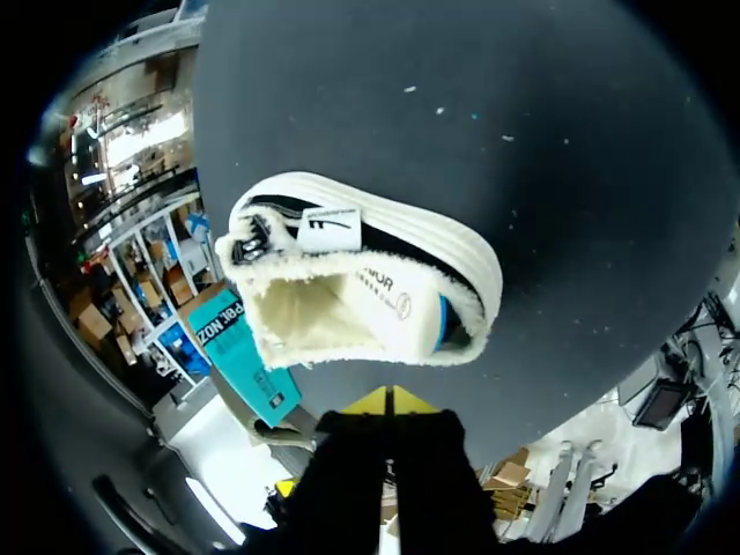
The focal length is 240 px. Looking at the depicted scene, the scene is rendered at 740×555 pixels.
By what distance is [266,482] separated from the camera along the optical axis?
2.201 metres

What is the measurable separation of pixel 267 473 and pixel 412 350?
358.0 centimetres

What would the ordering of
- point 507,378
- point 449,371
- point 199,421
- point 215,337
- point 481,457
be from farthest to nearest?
point 199,421
point 215,337
point 481,457
point 449,371
point 507,378

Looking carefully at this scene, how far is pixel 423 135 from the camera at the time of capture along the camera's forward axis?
0.115 meters

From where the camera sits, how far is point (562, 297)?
11.6cm

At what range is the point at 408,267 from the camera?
10.8cm

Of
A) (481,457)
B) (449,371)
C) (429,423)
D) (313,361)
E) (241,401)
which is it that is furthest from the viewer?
(241,401)

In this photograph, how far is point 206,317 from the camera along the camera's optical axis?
1.510 feet

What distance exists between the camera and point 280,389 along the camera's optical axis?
566 millimetres

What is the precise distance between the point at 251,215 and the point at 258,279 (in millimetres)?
95

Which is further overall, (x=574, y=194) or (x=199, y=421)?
(x=199, y=421)

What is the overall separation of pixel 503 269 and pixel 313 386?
1.639 ft

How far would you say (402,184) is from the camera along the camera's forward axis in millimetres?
140

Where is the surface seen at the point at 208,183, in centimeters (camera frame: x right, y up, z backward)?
(-32.5, 20.6, -32.1)

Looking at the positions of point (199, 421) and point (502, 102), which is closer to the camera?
point (502, 102)

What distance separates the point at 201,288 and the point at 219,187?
9.126 feet

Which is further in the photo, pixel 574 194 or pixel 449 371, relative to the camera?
pixel 449 371

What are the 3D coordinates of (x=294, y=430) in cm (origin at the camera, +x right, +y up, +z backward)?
(-82.7, -121.9, -183.2)

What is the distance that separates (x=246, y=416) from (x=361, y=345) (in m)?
1.919

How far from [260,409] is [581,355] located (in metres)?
0.663

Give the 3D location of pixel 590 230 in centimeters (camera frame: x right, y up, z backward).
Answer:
(10.5, 3.3, -8.8)

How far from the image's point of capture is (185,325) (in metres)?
2.126

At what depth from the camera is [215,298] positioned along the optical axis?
0.513 metres
